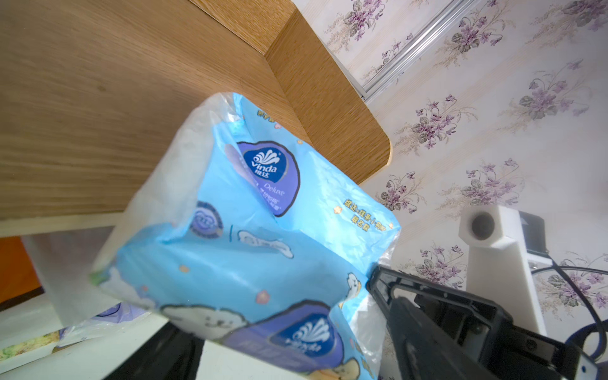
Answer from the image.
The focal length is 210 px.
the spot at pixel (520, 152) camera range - 0.504m
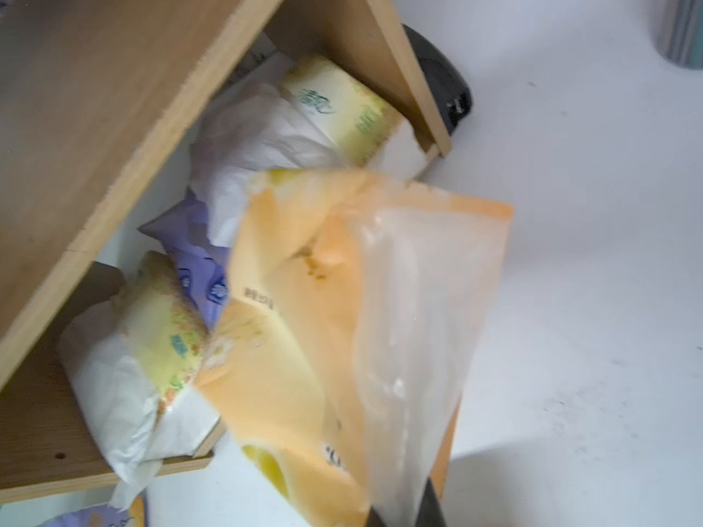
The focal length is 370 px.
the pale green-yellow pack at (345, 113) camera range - 0.261m
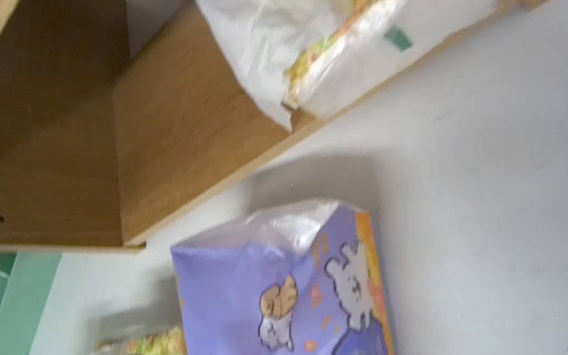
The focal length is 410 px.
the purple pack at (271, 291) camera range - 0.181m
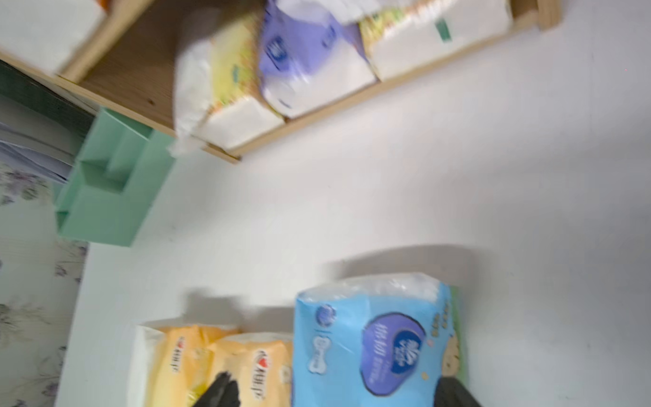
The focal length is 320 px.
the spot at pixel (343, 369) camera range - 0.192m
